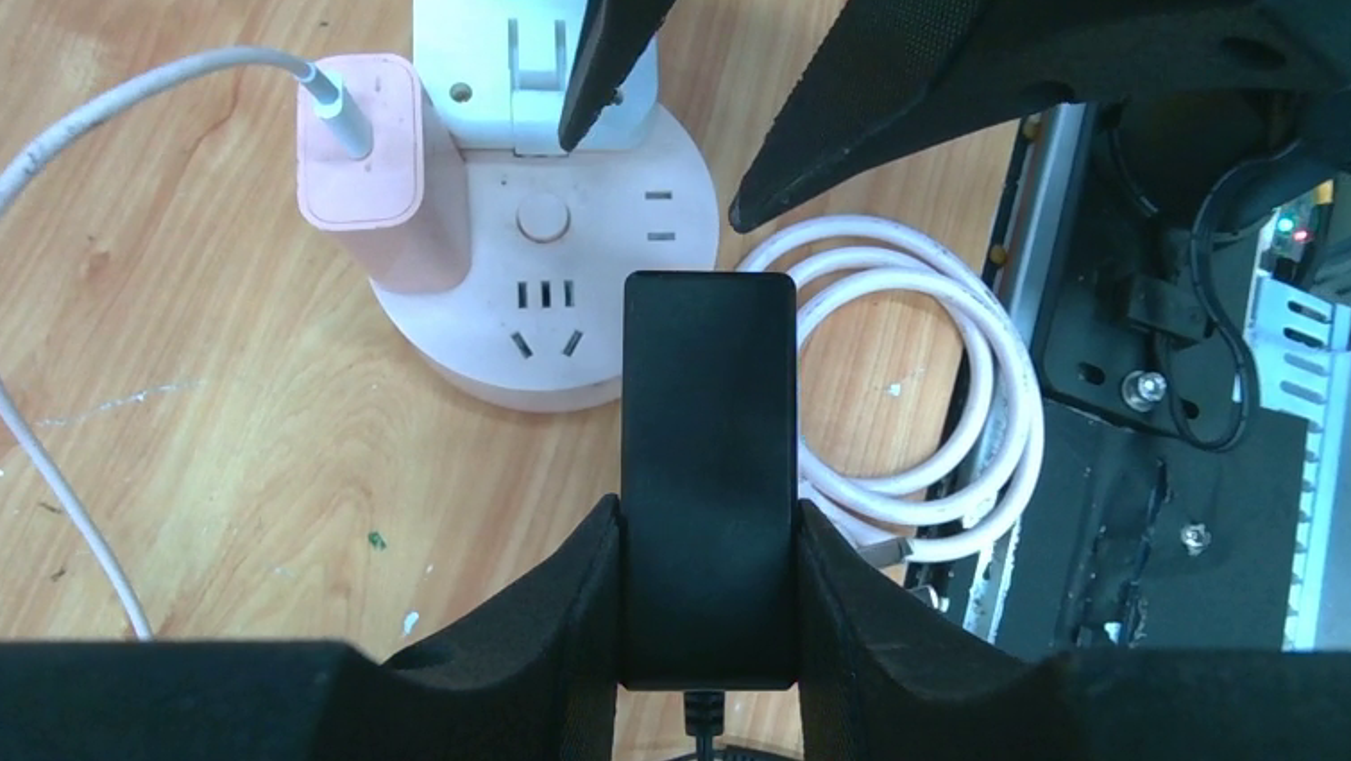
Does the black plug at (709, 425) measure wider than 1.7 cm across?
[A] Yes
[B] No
A
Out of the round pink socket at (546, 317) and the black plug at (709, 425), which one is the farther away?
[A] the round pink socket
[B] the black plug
A
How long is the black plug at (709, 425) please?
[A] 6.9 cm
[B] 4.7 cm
A
